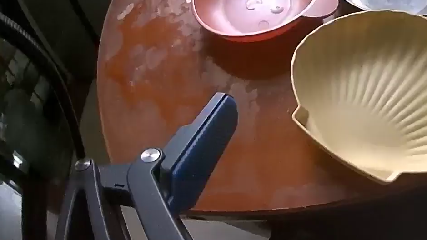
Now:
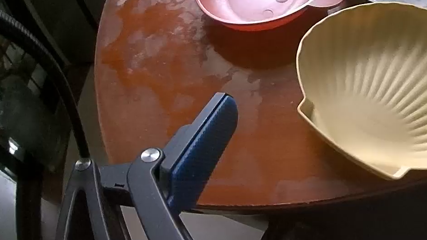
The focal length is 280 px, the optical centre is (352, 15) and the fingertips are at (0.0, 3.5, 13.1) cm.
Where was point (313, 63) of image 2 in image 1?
[308, 73]
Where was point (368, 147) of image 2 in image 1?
[362, 153]
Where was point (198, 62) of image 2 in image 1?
[198, 73]
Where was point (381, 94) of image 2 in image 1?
[374, 101]
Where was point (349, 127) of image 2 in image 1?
[344, 134]
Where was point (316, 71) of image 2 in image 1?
[311, 80]
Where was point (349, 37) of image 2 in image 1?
[342, 46]
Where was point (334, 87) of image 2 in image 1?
[329, 95]
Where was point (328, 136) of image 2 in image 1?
[323, 143]
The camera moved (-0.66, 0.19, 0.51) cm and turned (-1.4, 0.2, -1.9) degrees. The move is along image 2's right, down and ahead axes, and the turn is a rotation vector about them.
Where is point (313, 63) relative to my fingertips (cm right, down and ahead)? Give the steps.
In image 1: (308, 73)
Lens distortion: small
Corrected for the turn = (308, 73) rotated by (1.4, -0.2, 1.9) degrees = (305, 64)
Shift in x = 305 − 313 = -8 px, too small to triangulate
Estimated depth ≈ 20.0 cm
Right of the camera = (x − centre x) × depth ÷ focal length = (313 − 352) × 20.0 ÷ 280 = -2.8 cm
Down from the camera = (y − centre y) × depth ÷ focal length = (63 − 15) × 20.0 ÷ 280 = 3.4 cm
From the fingertips = (right, down, depth) − fingertips = (-2.8, 3.4, 20.0) − (0.0, 3.5, 13.1) = (-2.8, -0.1, 6.9) cm
Between the fingers? no
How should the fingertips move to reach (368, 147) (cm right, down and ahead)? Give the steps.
In image 1: (362, 153)
Lens distortion: significant, but it mostly cancels in the depth
Corrected for the turn = (362, 153) rotated by (1.4, -0.2, 1.9) degrees = (356, 145)
Shift in x = 356 − 368 = -12 px
Pixels from centre = 356 − 352 = 4 px
Depth = (focal length × move right − pixels from centre × move ahead) ÷ shift = (280 × (-0.66) − 4 × 0.51) ÷ (-12) = (-184.8 − 2.04) ÷ (-12) = -186.84 ÷ (-12) = 15.6 cm
Right of the camera ≈ 0.9 cm
Down from the camera ≈ 8.0 cm
From the fingertips = (right, down, depth) − fingertips = (0.9, 8.0, 15.6) − (0.0, 3.5, 13.1) = (0.9, 4.5, 2.5) cm
Between the fingers? no
